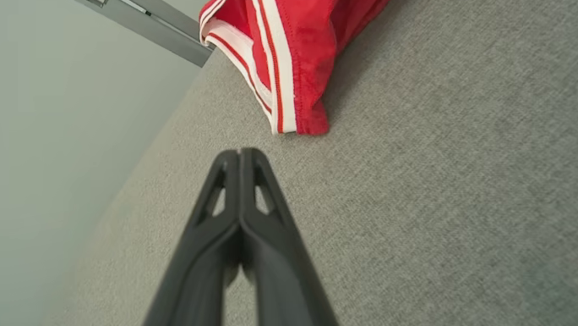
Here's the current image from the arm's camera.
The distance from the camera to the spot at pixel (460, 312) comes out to 0.164 m.
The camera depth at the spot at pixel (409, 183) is 0.190 m.
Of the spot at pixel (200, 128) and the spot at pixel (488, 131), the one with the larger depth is the spot at pixel (200, 128).
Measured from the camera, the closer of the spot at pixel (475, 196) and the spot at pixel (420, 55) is the spot at pixel (475, 196).
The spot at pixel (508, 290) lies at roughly 0.157 m from the camera.
